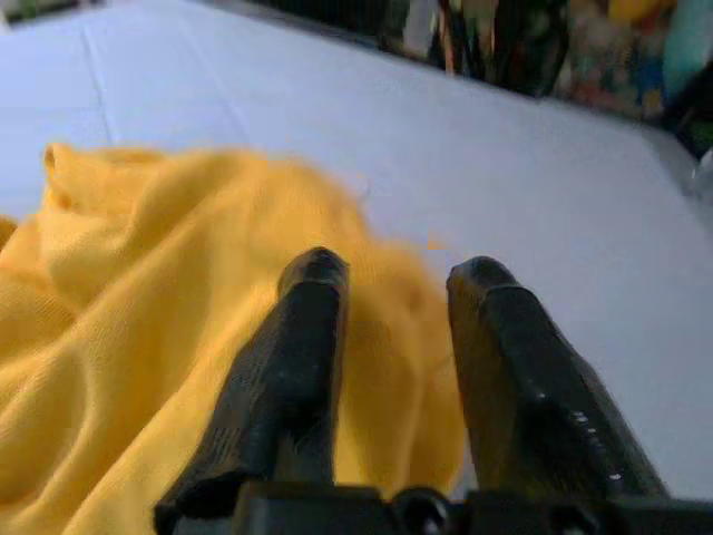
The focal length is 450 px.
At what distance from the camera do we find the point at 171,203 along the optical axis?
0.144 meters

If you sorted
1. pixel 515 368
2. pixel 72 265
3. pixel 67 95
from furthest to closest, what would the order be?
pixel 67 95, pixel 72 265, pixel 515 368

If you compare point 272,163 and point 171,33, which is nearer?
point 272,163

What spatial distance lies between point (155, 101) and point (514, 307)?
0.392 meters

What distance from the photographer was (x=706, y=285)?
1.263 ft

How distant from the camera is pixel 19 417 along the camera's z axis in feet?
0.380

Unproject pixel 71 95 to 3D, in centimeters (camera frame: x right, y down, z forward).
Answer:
(-22.4, -13.3, 35.8)

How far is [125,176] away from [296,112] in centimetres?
29.1

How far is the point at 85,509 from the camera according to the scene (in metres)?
0.099

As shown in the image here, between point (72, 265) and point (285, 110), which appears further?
point (285, 110)

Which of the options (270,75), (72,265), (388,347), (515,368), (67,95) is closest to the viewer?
(515,368)

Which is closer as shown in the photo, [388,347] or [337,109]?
[388,347]

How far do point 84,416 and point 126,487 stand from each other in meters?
0.027

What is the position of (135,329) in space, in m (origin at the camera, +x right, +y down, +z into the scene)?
(-0.060, 0.018, 0.123)

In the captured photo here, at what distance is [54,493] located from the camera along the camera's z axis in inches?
4.41

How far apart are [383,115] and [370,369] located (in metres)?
0.417

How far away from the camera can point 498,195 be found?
41.0cm

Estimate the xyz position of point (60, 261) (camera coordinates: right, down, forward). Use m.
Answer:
(-0.093, 0.000, 0.143)

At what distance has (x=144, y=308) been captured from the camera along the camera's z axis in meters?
0.126

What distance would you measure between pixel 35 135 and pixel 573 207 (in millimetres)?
445

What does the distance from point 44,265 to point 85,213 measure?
2.4 cm

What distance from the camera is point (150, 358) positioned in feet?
0.404

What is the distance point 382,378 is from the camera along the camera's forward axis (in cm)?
10.5
